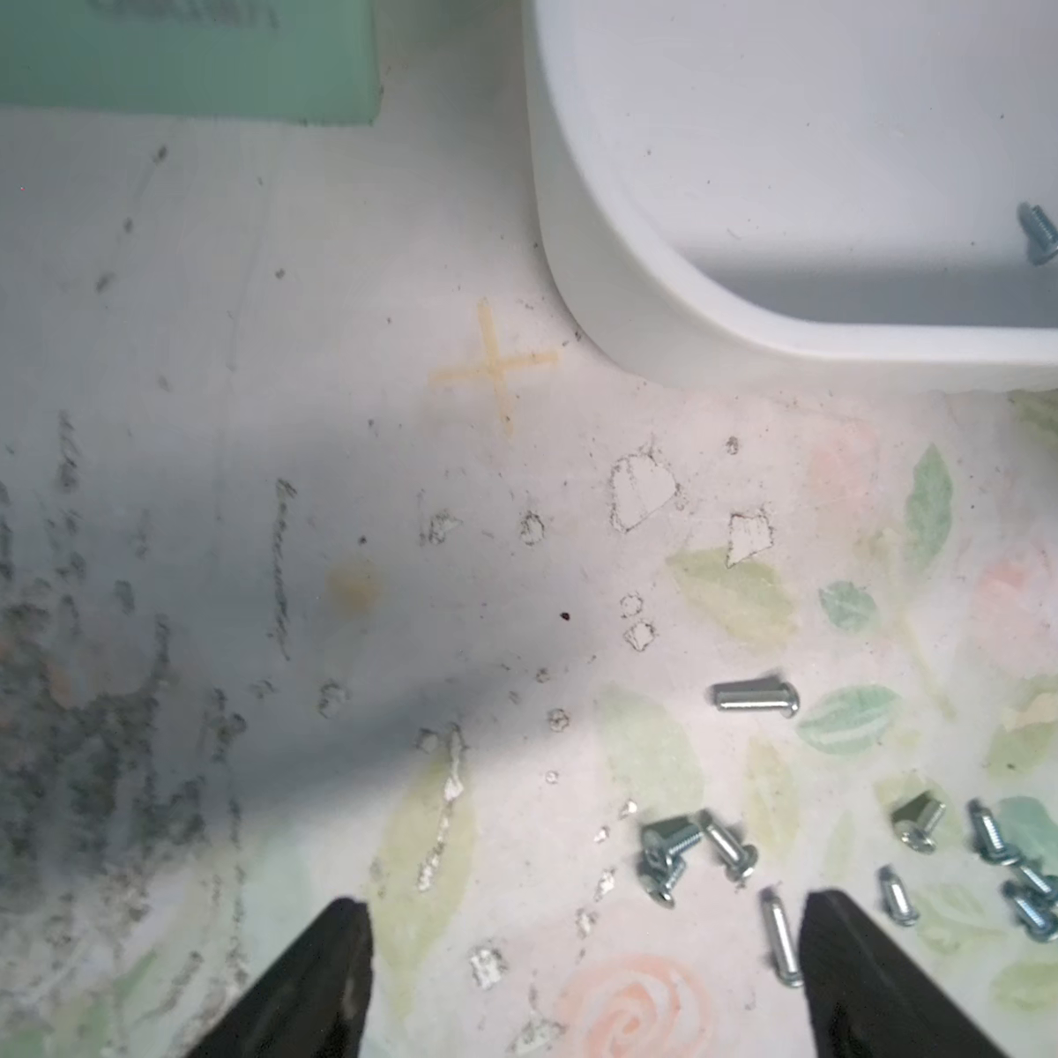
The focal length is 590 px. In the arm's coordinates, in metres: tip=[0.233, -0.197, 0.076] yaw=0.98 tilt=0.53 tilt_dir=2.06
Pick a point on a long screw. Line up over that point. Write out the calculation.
Long screw: at (779, 932)
Going straight down, the gripper lands at: (524, 759)
Gap right in the image ≈ 0.078 m
Gap up in the image ≈ -0.055 m
Image right, in the arm's axes = (cos(yaw), sin(yaw)) = (cos(0.98), sin(0.98)) = (0.557, 0.830)
Image up, in the arm's axes = (-sin(yaw), cos(yaw)) = (-0.830, 0.557)
Move = gap right × image right + gap up × image up = 0.078 × (0.557, 0.830) + (-0.055) × (-0.830, 0.557) = (0.089, 0.034) m
New position = tip + move = (0.233, -0.197) + (0.089, 0.034) = (0.322, -0.163) m
Length of the move = √(0.089² + 0.034²) = 0.095 m
Lined up before the move (within 0.02 m)? 0.095 ≥ 0.02, so no
